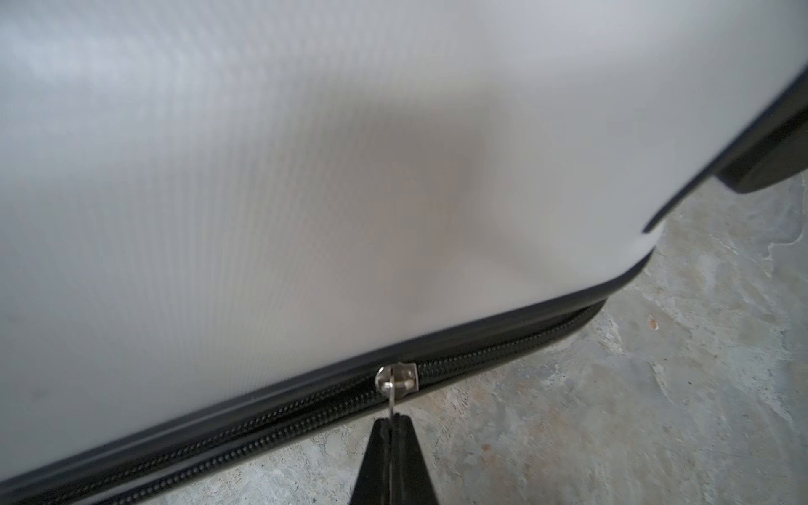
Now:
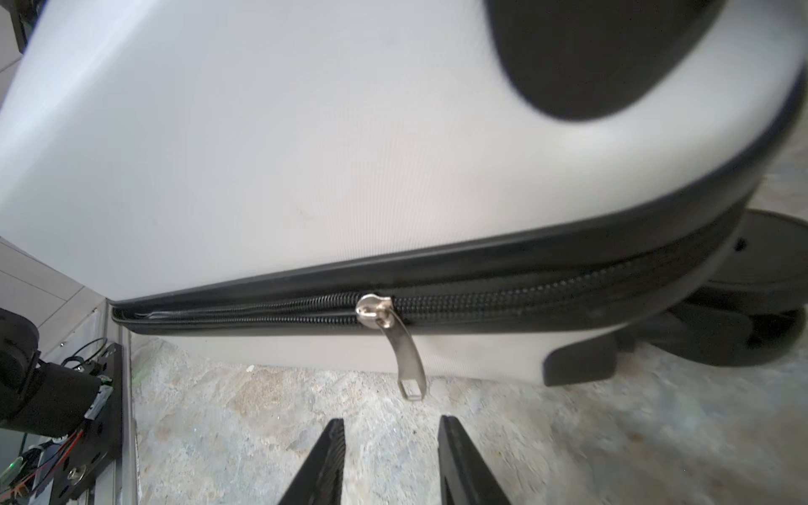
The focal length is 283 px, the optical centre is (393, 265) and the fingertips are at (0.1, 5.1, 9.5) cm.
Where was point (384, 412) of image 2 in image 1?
[275, 488]
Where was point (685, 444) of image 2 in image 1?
[512, 444]
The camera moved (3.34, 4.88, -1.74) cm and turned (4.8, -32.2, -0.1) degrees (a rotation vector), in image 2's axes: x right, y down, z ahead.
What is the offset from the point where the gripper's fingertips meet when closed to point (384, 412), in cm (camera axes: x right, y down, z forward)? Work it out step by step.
Match in image 1: (275, 488)
Lens distortion: small
Corrected for the turn = (275, 488) rotated by (-4.8, 32.2, 0.1) degrees = (438, 512)
Parallax in y = 512 - 412 = 100 px
Pixels from centre = 512 - 265 = 247 px
Depth = (focal length · move down - pixels from centre · move ahead) / parallax = (283 · 4.88 - 247 · (-1.74)) / 100 = (1381.04 - (-429.78)) / 100 = 1810.82 / 100 = 18.1 cm
Right of the camera ≈ -0.6 cm
Down from the camera ≈ 8.8 cm
Offset = (right, down, depth) - fingertips = (-0.6, 8.8, 18.1) - (0.1, 5.1, 9.5) = (-0.7, 3.7, 8.6) cm
Is that point where the fingertips would close? no
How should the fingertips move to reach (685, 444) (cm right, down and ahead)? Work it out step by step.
Match in image 1: (512, 444)
Lens distortion: small
Corrected for the turn = (512, 444) rotated by (-4.8, 32.2, 0.1) degrees = (827, 614)
Parallax in y = 614 - 444 = 170 px
Pixels from centre = 614 - 265 = 349 px
Depth = (focal length · move down - pixels from centre · move ahead) / parallax = (283 · 4.88 - 349 · (-1.74)) / 170 = (1381.04 - (-607.26)) / 170 = 1988.3 / 170 = 11.7 cm
Right of the camera ≈ 12.1 cm
Down from the camera ≈ 6.9 cm
Offset = (right, down, depth) - fingertips = (12.1, 6.9, 11.7) - (0.1, 5.1, 9.5) = (12.0, 1.8, 2.2) cm
Is that point where the fingertips would close? no
